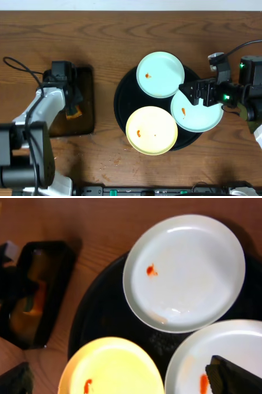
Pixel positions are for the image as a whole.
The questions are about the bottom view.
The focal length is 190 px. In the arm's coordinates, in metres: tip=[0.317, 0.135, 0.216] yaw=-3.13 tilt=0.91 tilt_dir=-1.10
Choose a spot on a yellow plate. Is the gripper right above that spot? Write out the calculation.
Yellow plate: pixel (112, 377)
Spot straight below the gripper: (192, 376)
Error right in the picture ≈ -0.131 m
Error up in the picture ≈ -0.001 m
Picture right, in the arm's axes = (cos(yaw), sin(yaw)) = (cos(-3.13), sin(-3.13)) = (-1.000, -0.012)
Picture up, in the arm's axes = (-sin(yaw), cos(yaw)) = (0.012, -1.000)
Move = error right · picture right + error up · picture up = -0.131 · (-1.000, -0.012) + (-0.001) · (0.012, -1.000) = (0.131, 0.003) m
New position = tip + move = (0.317, 0.135) + (0.131, 0.003) = (0.448, 0.138) m
Distance to move = √(0.131² + 0.003²) = 0.131 m
Lined up (within 0.02 m)? 0.131 ≥ 0.02, so no
